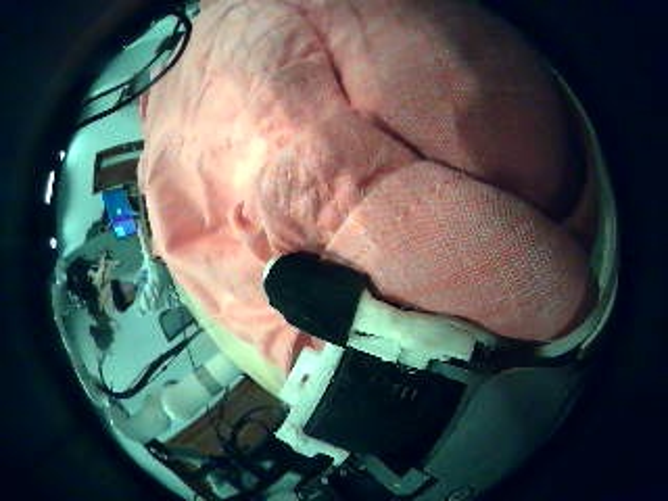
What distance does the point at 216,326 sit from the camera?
0.222 m

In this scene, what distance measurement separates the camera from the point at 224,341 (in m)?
0.240
